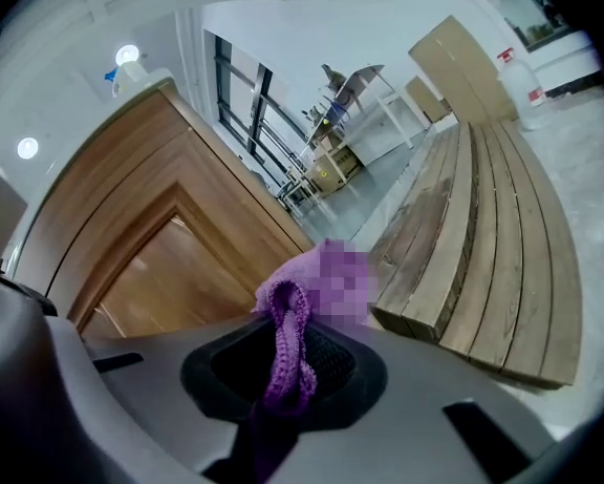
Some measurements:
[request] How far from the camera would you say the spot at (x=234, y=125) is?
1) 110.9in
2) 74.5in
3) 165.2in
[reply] 3
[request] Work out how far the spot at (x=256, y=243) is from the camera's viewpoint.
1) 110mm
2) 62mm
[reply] 1
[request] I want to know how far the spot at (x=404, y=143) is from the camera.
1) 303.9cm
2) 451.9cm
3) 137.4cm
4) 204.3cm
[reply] 3
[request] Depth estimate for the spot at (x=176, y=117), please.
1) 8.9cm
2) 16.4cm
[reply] 1
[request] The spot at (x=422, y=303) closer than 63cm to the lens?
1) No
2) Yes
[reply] 2
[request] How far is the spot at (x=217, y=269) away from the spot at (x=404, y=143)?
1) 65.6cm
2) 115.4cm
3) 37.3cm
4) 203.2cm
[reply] 4
